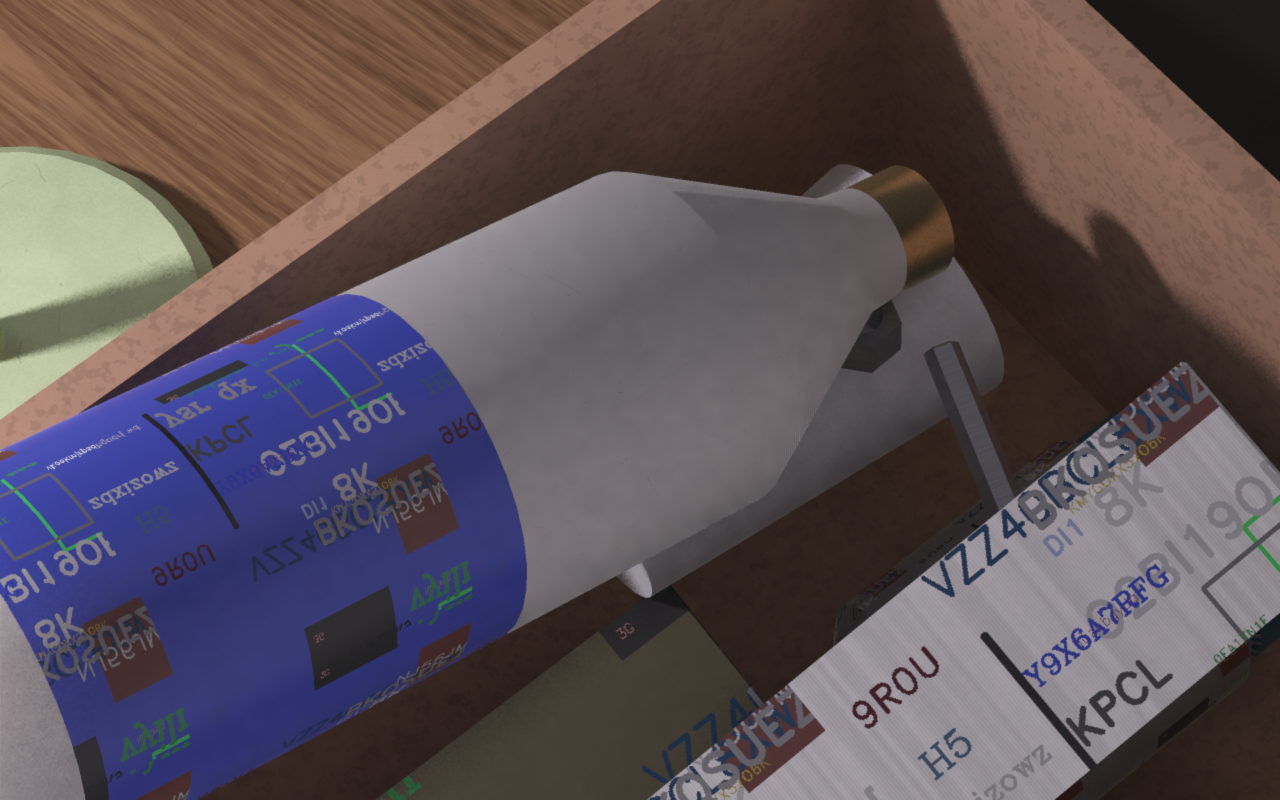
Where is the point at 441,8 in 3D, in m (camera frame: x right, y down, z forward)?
(-0.062, -0.122, 1.076)

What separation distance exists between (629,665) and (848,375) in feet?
0.32

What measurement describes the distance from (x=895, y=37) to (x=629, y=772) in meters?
0.21

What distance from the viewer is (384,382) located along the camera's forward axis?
0.76 meters

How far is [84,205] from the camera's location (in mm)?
1033

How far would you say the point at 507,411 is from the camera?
766 mm

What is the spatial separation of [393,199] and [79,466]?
14.4 cm

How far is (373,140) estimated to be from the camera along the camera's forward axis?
3.464 ft

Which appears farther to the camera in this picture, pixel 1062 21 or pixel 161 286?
pixel 161 286

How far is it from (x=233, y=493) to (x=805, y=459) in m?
0.20

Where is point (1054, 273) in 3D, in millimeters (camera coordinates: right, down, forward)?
(115, -35, 955)

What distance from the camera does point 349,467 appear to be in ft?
2.45

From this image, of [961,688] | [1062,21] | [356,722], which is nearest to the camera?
[961,688]

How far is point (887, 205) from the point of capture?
0.86m

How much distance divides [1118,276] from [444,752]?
0.22 metres

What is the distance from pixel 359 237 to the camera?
0.85 meters

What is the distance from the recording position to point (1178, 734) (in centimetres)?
90.6

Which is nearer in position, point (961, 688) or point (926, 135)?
point (961, 688)

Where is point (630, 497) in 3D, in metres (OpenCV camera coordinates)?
(-0.002, 0.022, 0.786)

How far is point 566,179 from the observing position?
899 millimetres

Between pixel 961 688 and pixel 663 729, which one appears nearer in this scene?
pixel 961 688

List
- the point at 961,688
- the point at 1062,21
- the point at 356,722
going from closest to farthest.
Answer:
the point at 961,688 < the point at 1062,21 < the point at 356,722

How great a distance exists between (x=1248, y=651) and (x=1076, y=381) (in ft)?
0.41
